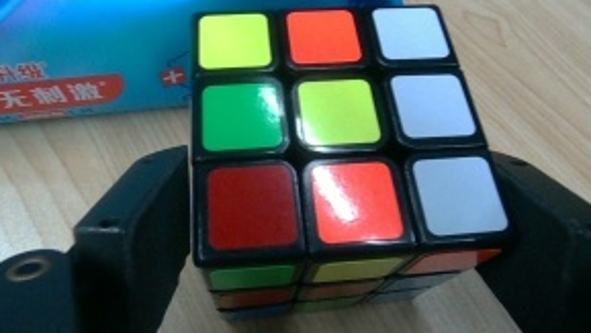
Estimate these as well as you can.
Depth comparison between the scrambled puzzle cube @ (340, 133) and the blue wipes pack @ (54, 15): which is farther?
the blue wipes pack
